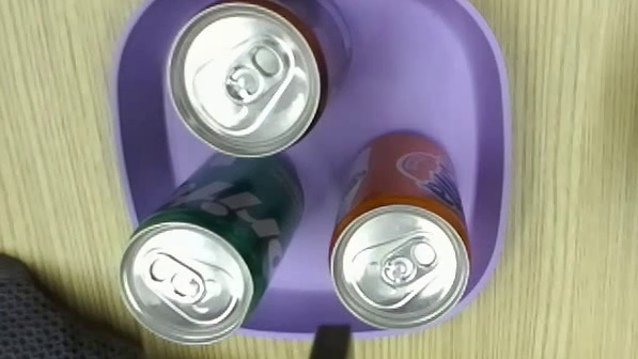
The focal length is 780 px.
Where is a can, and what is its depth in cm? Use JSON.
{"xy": [398, 244], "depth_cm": 29.5}
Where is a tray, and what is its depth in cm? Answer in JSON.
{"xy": [422, 83], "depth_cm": 37.6}
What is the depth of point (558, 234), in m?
0.407
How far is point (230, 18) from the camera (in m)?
0.269
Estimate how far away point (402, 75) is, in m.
0.375
